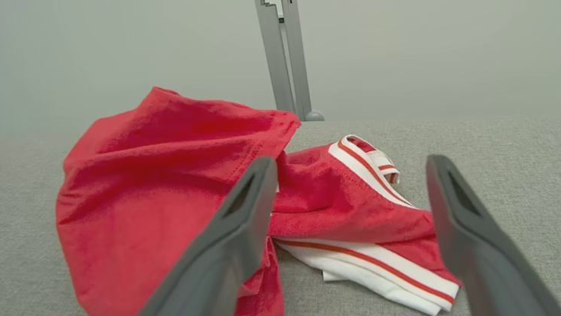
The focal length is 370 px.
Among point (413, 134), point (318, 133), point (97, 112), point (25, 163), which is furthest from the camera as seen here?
point (97, 112)

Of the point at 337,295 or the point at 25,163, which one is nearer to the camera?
the point at 337,295

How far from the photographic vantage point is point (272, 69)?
2.555 ft

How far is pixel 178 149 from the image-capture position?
0.256m

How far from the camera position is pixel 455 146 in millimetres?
362

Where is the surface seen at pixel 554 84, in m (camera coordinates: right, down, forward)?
(0.532, -0.141, 0.649)

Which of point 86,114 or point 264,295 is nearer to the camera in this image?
point 264,295

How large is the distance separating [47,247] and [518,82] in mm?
760

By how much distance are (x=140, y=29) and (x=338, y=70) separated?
0.415 metres

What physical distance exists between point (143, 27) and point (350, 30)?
42.4 cm

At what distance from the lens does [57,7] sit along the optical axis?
2.689 ft

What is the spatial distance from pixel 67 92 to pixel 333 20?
25.17 inches

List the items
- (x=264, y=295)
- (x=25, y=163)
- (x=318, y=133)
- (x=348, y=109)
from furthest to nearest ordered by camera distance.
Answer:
(x=348, y=109) → (x=25, y=163) → (x=318, y=133) → (x=264, y=295)

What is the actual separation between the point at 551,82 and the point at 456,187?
2.463ft

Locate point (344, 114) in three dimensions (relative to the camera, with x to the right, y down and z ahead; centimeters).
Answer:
(13.8, -9.3, 78.7)

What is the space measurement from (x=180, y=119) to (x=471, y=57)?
61.0 cm

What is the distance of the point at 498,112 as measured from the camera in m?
0.700

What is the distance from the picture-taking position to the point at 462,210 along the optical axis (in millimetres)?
83

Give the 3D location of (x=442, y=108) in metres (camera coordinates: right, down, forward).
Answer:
(0.333, -0.101, 0.728)

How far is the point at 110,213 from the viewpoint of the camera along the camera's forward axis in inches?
10.36

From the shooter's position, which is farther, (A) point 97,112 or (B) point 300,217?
(A) point 97,112

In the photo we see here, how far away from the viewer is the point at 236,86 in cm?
81.8

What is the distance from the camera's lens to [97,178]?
261 millimetres
